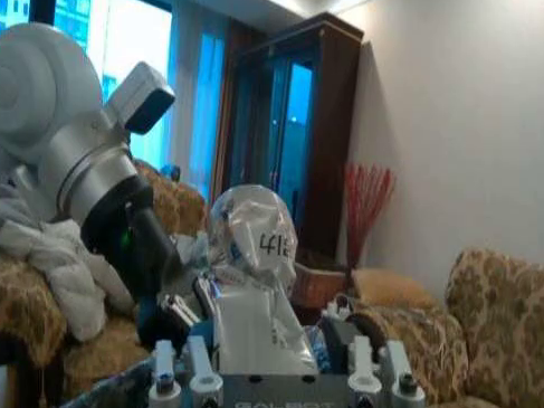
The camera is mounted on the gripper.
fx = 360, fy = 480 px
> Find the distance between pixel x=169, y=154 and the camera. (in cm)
404.3 centimetres
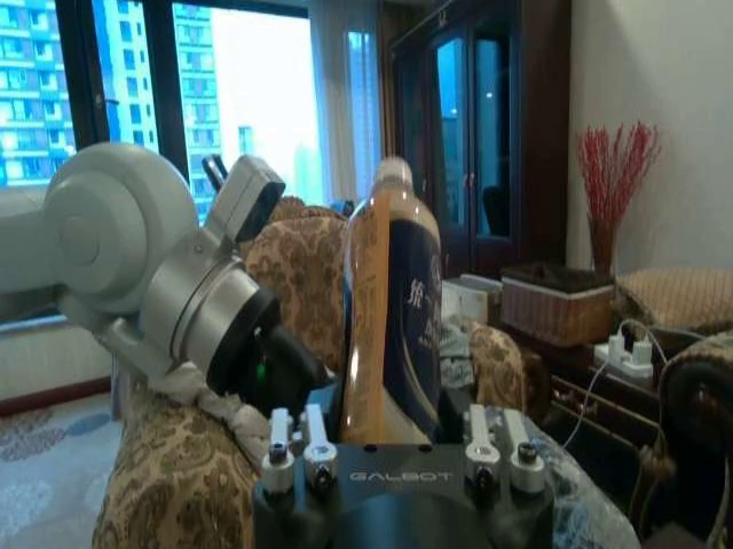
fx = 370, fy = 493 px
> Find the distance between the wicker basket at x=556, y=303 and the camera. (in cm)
165.5 centimetres
